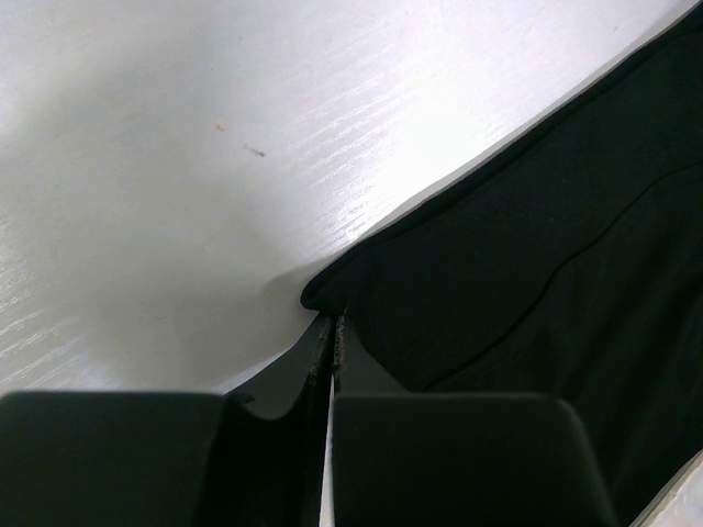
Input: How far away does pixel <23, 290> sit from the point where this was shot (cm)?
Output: 10.5 cm
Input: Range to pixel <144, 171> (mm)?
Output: 111 mm
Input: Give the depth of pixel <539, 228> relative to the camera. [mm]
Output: 190 mm
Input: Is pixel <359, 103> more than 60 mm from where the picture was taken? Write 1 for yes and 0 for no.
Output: 1
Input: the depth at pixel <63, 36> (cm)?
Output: 9.5 cm
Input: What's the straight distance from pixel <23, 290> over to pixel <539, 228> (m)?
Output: 0.187 m
